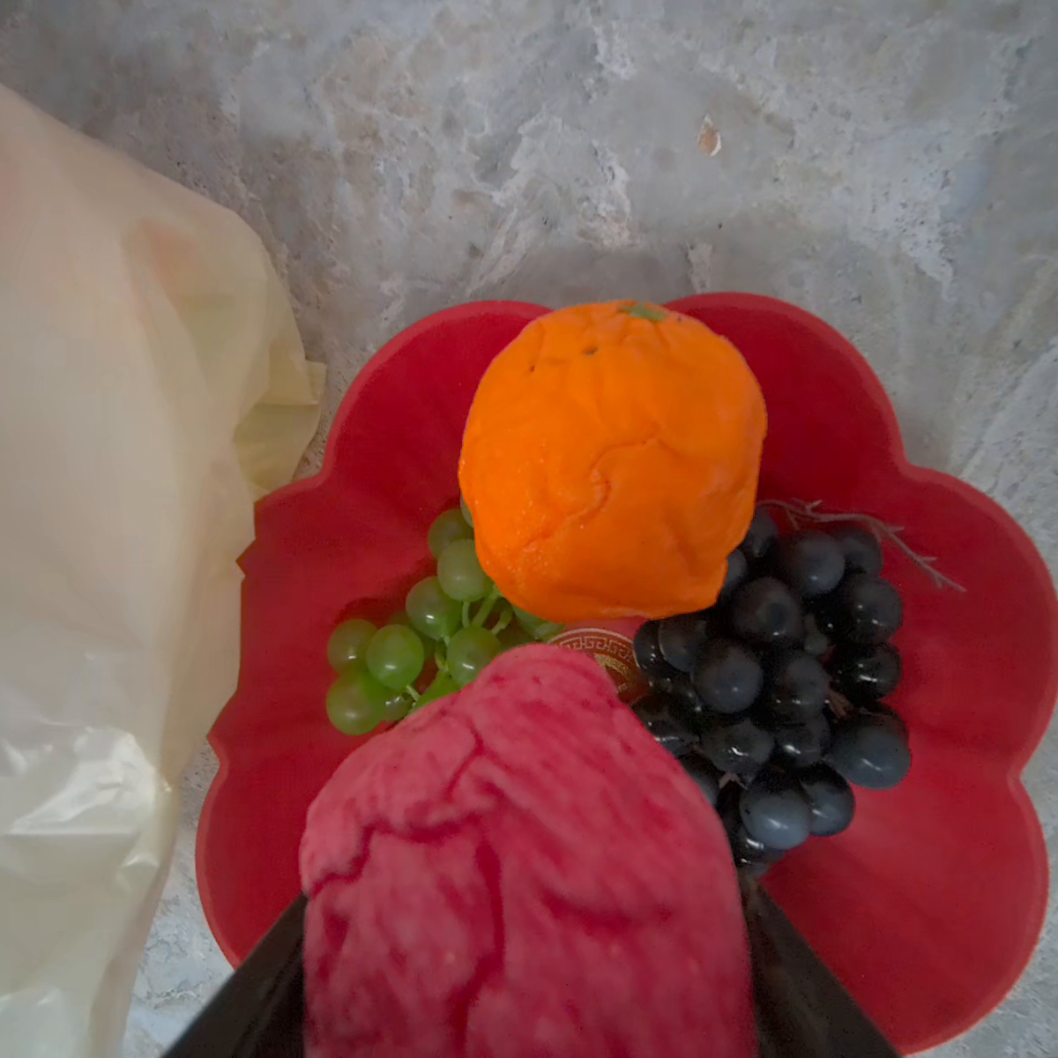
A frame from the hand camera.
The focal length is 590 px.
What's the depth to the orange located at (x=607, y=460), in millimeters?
~117 millimeters
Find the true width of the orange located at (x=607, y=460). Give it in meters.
~0.065 meters
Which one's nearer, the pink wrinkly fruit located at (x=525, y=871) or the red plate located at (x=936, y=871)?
the pink wrinkly fruit
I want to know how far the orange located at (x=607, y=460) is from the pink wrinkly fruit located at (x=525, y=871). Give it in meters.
~0.073 meters
